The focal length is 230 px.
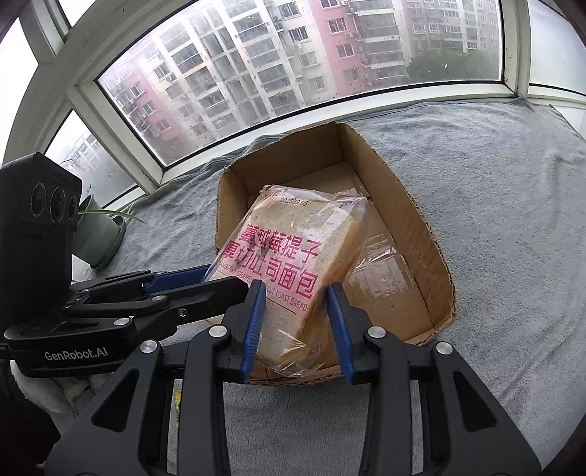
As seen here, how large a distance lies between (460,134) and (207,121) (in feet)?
1.46

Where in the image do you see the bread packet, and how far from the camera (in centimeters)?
(292,263), 12.3 centimeters

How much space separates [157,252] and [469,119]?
1.884ft

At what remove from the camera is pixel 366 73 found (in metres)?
0.32

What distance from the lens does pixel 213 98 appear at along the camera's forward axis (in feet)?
1.14

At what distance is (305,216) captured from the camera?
13.2cm

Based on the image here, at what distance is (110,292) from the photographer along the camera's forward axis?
0.12 m

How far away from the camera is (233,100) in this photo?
1.177ft

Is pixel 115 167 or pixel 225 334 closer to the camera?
pixel 225 334

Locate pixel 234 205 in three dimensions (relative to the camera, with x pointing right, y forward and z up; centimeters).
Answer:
(-7.1, 27.6, 4.0)

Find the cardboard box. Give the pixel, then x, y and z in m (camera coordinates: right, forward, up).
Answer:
(412, 232), at (0.098, 0.173, 0.004)

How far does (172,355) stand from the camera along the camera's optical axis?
0.07 metres

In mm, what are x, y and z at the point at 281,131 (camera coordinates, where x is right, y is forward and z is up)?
(-21, 381, 189)

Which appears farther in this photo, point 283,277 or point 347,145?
point 347,145

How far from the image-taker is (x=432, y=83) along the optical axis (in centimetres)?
31.5

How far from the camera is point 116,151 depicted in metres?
0.34

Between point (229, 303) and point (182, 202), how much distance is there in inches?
13.32

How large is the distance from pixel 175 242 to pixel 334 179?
25.6 cm

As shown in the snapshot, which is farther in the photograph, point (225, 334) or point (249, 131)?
point (249, 131)
